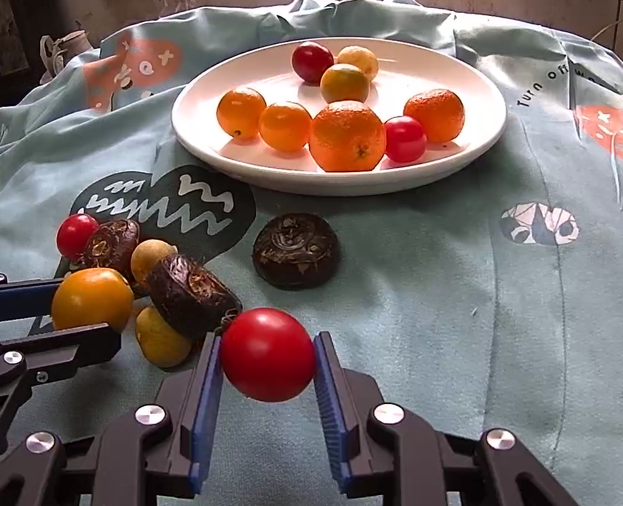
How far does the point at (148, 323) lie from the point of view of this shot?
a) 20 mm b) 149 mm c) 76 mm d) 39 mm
b
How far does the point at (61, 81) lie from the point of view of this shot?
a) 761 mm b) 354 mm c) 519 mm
b
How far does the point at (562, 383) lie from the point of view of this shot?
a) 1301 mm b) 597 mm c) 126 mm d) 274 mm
c
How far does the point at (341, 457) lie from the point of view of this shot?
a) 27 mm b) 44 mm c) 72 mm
c
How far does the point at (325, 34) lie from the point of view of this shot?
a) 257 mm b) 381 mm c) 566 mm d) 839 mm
b
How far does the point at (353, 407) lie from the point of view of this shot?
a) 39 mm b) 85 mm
b
